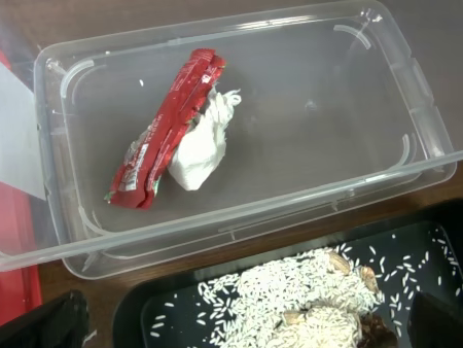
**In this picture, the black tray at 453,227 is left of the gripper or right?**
right

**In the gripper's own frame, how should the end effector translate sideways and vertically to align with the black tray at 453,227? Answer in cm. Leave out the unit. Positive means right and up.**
16.1, -6.9

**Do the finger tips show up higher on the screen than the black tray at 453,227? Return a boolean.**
false

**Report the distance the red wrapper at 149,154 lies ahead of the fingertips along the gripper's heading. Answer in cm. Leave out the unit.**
12.9

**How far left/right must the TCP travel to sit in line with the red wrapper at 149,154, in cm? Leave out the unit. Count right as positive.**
-6.4

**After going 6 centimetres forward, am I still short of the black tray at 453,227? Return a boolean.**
true

